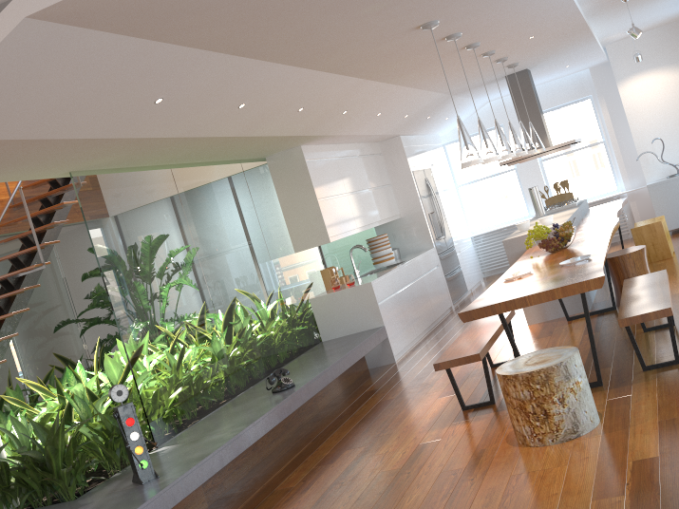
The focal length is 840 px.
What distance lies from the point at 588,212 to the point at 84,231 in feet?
18.9

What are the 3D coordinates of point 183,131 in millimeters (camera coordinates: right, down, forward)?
(-1000, -793, 5462)

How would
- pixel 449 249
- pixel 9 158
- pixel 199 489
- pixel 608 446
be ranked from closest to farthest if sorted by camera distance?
pixel 608 446
pixel 9 158
pixel 199 489
pixel 449 249

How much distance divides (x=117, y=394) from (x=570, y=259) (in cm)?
303

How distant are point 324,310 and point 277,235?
868mm

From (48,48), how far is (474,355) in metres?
3.10

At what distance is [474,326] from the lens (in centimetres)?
636

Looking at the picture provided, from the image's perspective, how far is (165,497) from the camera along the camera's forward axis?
4.49m

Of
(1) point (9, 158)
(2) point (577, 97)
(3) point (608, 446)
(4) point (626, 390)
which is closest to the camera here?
(3) point (608, 446)

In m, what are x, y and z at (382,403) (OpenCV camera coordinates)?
(0.33, 1.15, 6.58)

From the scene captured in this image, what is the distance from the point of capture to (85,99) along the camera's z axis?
4194 millimetres

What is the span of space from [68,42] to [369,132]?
222 inches

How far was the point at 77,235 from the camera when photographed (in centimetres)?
930

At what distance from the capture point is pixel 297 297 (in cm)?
813

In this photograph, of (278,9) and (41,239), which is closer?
(278,9)

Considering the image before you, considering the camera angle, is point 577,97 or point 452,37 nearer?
point 452,37

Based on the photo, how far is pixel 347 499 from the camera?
4.56 m

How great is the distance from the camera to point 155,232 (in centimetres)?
627

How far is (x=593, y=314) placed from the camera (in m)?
7.35

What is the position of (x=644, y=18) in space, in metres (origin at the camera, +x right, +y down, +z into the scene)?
(3.62, -2.80, 9.72)

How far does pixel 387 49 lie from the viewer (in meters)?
6.02

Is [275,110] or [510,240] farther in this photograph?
[510,240]

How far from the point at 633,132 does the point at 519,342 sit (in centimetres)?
538
